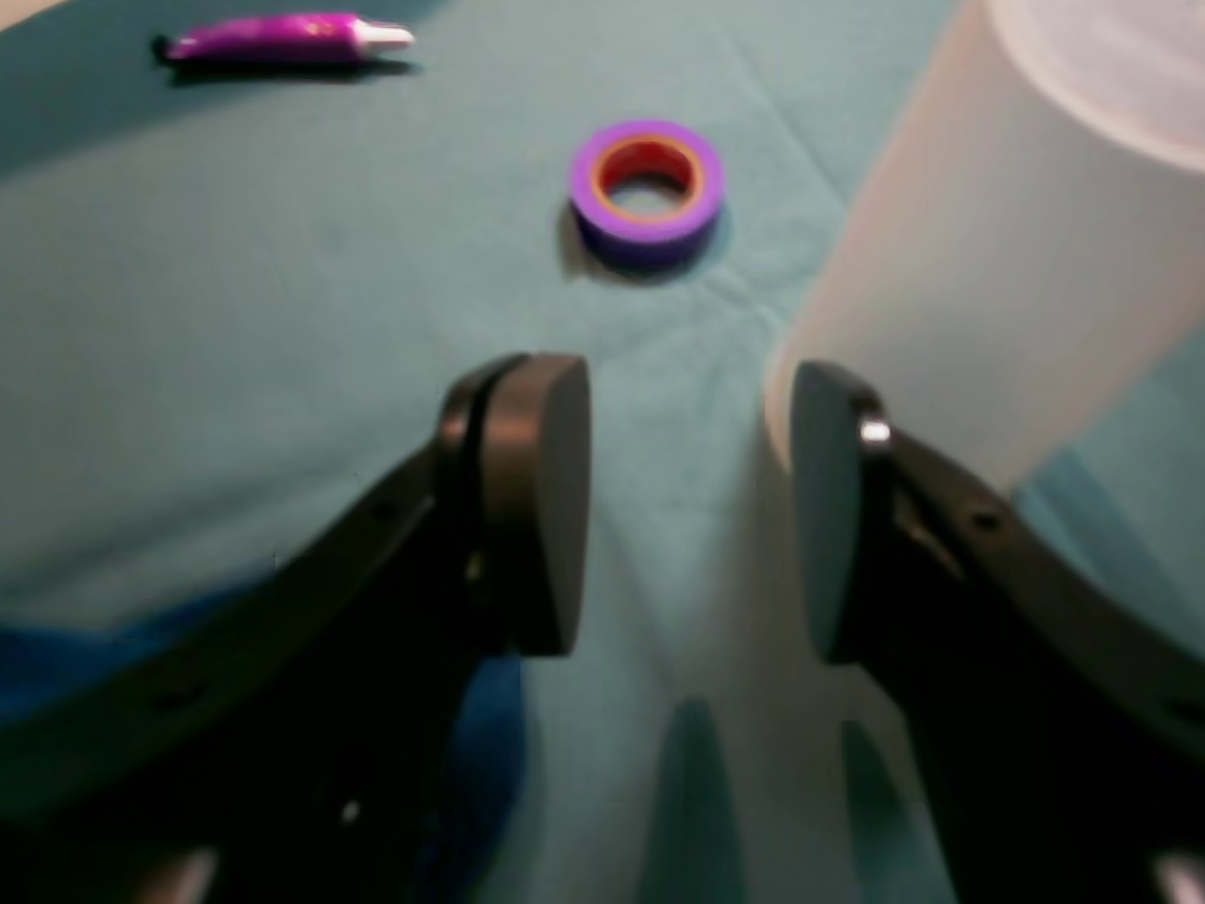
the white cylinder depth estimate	9.1 cm
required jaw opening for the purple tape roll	4.6 cm
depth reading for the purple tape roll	21.0 cm
